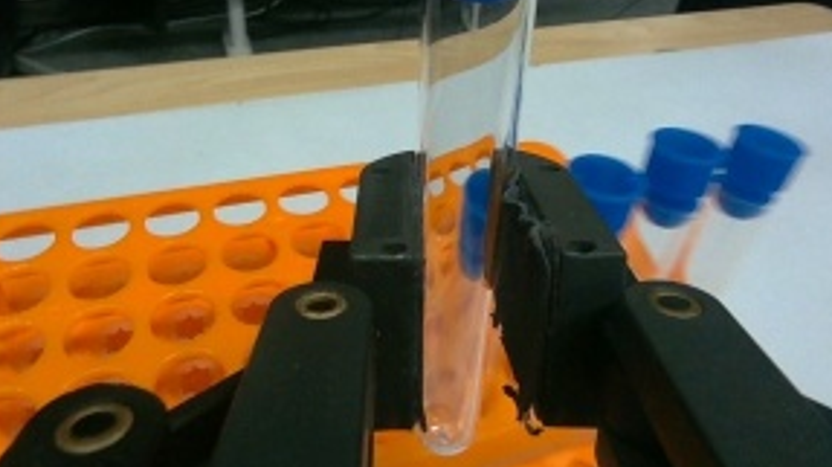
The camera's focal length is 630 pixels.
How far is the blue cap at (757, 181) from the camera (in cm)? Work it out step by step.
True size: about 2.1 cm
Edge pixels: (748, 214), (773, 131)
Size in the image = sqrt((773 - 748)^2 + (214 - 131)^2) = 87 px
Distance from the camera = focal length * true size / size in the image = 630 * 2.1 / 87 = 15.2 cm
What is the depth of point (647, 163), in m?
0.145
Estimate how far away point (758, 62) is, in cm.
46.6
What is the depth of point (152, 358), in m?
0.168
